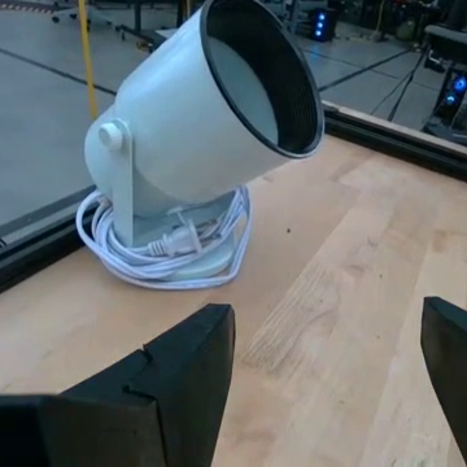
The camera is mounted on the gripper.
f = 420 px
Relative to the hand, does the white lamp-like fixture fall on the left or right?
Confirmed: left.
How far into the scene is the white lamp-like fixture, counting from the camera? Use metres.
Depth: 0.228 meters.
